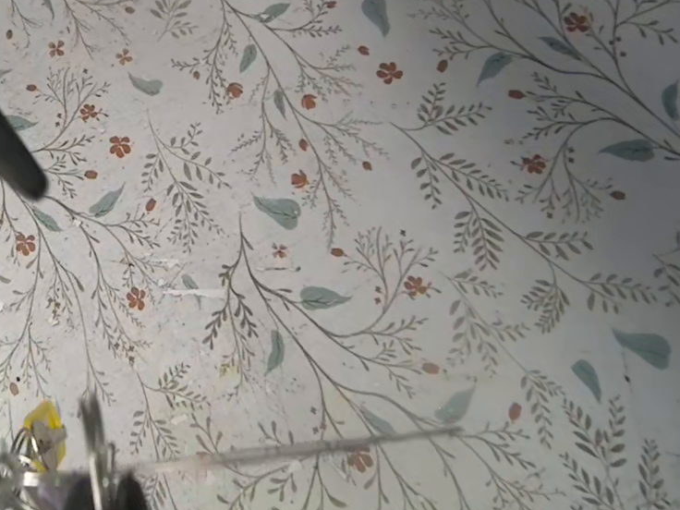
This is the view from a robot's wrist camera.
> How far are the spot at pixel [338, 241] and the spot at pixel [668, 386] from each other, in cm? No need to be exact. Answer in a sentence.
The real-world distance between the spot at pixel [338, 241] and the spot at pixel [668, 386] is approximately 20 cm.
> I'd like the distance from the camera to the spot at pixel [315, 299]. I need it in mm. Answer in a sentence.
The camera is separated from the spot at pixel [315, 299] by 438 mm.
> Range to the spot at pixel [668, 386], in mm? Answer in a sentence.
The spot at pixel [668, 386] sits 473 mm from the camera.
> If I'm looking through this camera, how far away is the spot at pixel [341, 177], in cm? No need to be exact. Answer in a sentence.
From the viewpoint of this photo, the spot at pixel [341, 177] is 46 cm away.
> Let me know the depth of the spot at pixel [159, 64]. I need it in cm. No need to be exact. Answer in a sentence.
The spot at pixel [159, 64] appears at a camera distance of 44 cm.
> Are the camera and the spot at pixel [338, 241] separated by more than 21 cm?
Yep.
